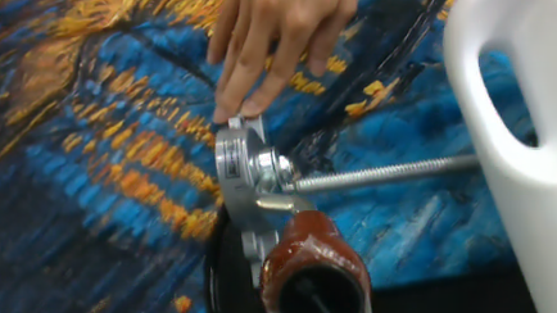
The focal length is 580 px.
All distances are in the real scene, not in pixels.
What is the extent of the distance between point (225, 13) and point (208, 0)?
78 mm

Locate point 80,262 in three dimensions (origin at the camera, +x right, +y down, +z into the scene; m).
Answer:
(-0.157, 0.085, 0.479)

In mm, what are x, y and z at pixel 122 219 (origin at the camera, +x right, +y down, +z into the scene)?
(-126, 52, 482)

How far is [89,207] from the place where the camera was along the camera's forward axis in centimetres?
49.5

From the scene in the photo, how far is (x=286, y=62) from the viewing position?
17.74 inches

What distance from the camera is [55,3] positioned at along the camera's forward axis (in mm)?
579

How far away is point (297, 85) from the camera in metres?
0.490

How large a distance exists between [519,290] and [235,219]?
0.198m

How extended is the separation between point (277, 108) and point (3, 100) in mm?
258

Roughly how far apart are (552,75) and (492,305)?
0.517ft

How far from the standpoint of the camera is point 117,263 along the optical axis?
47.0 cm

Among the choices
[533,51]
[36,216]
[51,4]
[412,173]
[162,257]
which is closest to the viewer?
[533,51]

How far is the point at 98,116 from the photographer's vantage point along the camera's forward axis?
1.724 ft

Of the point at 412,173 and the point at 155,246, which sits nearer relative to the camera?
the point at 412,173

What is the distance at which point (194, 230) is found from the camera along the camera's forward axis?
0.463m

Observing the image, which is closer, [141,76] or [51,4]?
[141,76]

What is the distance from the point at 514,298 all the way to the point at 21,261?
38.4cm

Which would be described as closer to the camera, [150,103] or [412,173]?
[412,173]

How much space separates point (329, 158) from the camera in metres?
0.457

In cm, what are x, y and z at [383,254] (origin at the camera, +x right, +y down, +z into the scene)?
(7.7, 7.2, 42.0)

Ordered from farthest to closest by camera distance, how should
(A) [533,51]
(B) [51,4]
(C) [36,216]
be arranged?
1. (B) [51,4]
2. (C) [36,216]
3. (A) [533,51]

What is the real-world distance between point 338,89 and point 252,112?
7.7cm

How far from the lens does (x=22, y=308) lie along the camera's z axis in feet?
1.565
